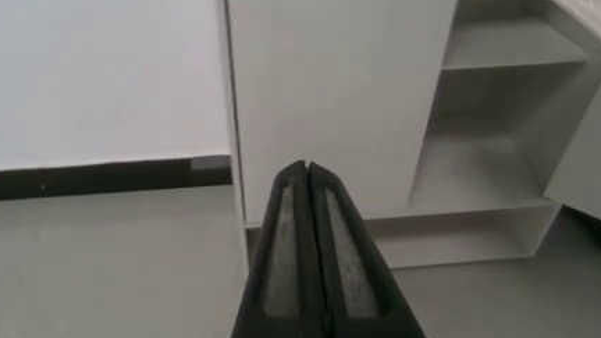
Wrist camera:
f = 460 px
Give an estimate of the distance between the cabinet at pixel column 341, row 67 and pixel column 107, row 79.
~42.4 centimetres.

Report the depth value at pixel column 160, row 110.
~77.7 centimetres.

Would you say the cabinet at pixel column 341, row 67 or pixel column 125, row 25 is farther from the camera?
Pixel column 125, row 25.

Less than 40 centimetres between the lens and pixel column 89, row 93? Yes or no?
No.

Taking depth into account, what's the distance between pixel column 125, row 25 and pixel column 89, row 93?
~13.4 centimetres.

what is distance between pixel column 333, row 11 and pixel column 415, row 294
~46.2 centimetres.

